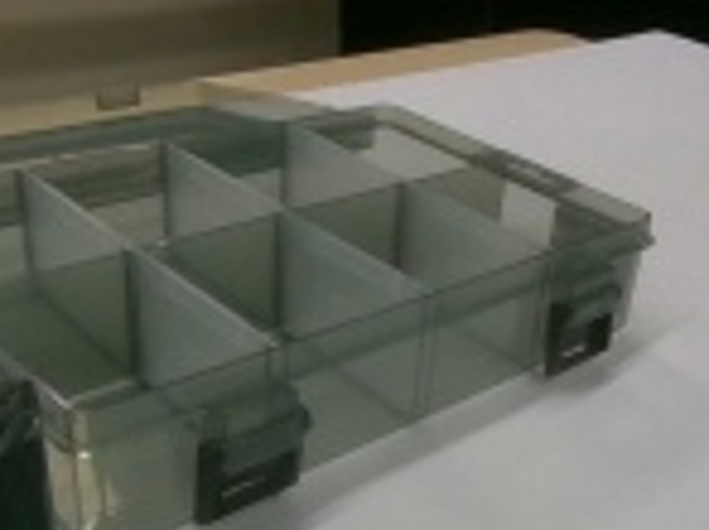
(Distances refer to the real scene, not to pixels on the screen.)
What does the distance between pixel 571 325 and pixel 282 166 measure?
0.134m

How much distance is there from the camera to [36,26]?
1620 mm

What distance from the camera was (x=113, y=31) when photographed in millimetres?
1705

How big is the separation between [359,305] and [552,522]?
0.266ft

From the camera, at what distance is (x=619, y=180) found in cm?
46.7

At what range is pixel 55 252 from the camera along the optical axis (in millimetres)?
321

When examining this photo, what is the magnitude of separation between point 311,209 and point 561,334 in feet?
0.272

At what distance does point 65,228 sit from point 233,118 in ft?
0.629

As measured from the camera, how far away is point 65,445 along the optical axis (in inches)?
8.41

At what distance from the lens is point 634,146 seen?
0.508m

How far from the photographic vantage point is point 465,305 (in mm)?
276

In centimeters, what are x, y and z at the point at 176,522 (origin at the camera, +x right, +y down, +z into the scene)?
(-4.0, 5.8, 23.7)

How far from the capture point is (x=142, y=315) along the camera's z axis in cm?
28.6

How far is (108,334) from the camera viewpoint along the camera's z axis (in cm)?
28.8

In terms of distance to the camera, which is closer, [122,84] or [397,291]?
[397,291]

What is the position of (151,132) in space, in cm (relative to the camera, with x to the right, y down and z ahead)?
(-8.6, -5.7, 47.2)

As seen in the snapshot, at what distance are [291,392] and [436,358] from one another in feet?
0.164

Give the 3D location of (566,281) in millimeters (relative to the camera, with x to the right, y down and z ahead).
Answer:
(62, 5, 300)

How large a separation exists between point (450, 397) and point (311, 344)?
0.208 feet
